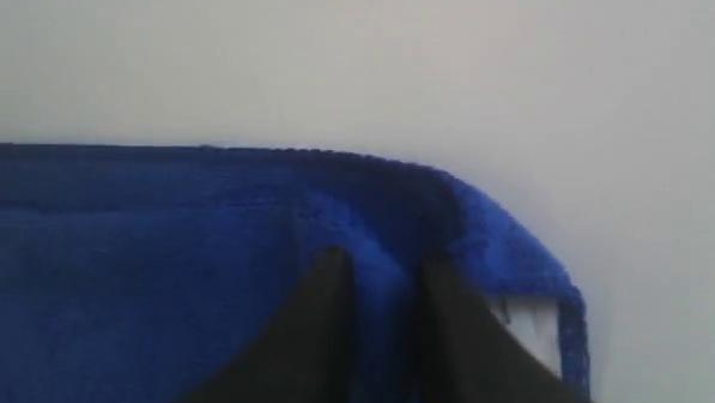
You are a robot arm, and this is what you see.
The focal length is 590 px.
[request] how much to move the arm left or right and up or down so it lines up with the small white tag at column 533, row 330
Answer in centimeters. Round it. Positive means right and up.
[reply] 3, -1
